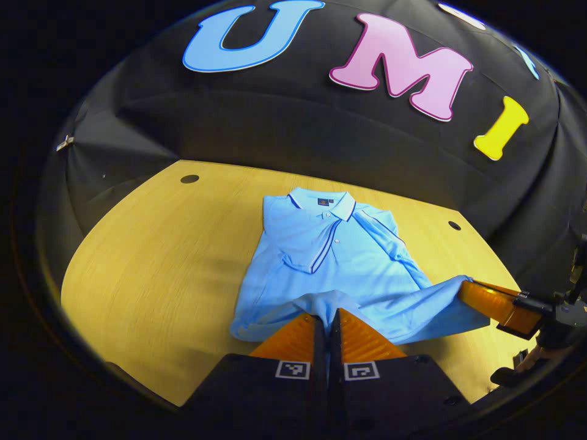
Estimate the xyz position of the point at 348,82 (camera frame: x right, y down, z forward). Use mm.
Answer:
(98, -350, 326)

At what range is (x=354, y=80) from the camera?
1.050ft

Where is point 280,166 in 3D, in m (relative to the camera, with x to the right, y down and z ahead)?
(-0.042, -0.171, 0.544)

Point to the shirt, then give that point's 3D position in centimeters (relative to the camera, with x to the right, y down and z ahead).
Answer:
(337, 263), at (6.7, 7.9, 30.0)

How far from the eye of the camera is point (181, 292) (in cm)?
22.4

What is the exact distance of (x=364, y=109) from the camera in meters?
0.376

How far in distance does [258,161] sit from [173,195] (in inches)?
10.17

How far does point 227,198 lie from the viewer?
418 millimetres

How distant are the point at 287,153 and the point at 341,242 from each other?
31.3 centimetres

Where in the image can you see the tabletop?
(154, 263)

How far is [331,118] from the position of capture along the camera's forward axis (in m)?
0.405

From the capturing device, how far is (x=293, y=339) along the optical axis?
93 millimetres

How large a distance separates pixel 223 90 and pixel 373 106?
0.361 m

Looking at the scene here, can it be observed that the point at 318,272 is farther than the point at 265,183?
No

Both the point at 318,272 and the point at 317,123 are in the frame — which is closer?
the point at 318,272

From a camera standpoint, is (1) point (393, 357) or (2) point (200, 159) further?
(2) point (200, 159)

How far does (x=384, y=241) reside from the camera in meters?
0.350

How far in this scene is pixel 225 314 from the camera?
0.697ft

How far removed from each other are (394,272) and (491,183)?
0.701 metres
